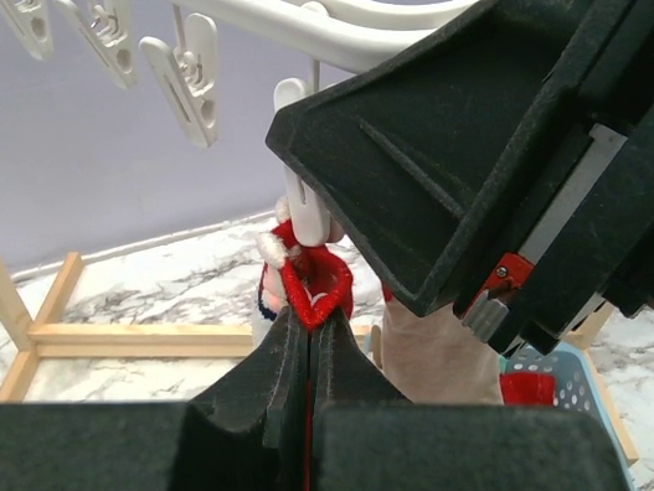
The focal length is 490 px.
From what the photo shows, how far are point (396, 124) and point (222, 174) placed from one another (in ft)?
1.841

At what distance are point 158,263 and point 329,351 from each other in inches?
22.42

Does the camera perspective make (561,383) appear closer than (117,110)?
Yes

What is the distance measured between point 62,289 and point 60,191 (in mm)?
113

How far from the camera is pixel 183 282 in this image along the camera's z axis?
0.607 meters

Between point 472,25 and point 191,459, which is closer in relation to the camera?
point 191,459

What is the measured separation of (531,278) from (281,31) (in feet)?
0.329

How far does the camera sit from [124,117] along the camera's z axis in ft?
1.786

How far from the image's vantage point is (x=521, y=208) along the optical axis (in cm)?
9.5

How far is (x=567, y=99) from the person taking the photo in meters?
0.081

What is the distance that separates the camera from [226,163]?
2.118 ft

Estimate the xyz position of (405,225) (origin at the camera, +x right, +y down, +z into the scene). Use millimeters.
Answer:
(19, -5, 117)

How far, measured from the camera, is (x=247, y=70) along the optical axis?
1.888 feet

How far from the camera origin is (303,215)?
158 mm

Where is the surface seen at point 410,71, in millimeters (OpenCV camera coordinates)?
(20, -41, 114)

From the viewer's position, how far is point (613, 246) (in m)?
0.076

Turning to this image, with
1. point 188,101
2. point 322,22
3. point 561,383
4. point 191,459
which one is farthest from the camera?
point 561,383

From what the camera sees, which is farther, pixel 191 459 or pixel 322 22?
pixel 322 22

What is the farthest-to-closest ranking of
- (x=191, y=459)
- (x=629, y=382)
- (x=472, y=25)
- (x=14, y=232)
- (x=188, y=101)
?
(x=14, y=232) > (x=629, y=382) > (x=188, y=101) > (x=472, y=25) > (x=191, y=459)

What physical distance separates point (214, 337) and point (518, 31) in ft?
1.498

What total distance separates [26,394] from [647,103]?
0.563m

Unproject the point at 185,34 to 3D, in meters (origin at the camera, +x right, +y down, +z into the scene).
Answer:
(-0.052, -0.078, 0.181)

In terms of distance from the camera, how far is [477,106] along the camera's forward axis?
10.3cm
